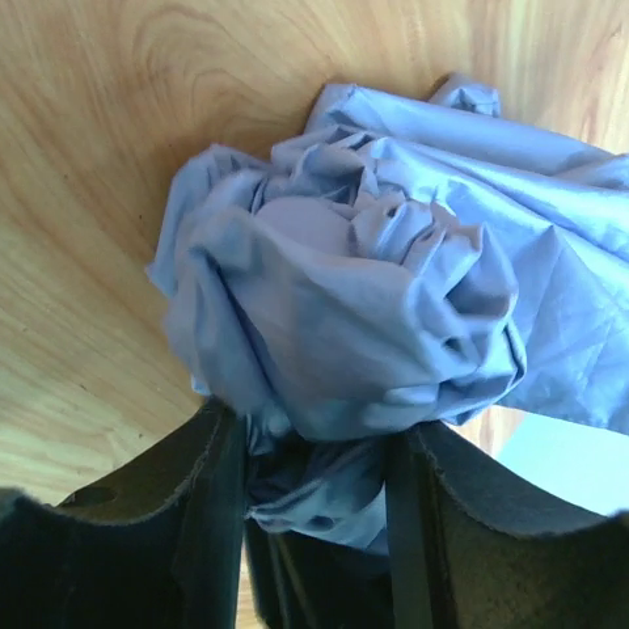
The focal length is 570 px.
**Question:** Give me the fingertip distance to the fabric at (405, 271).
(a) 11 cm (b) 3 cm (c) 6 cm
**Answer:** c

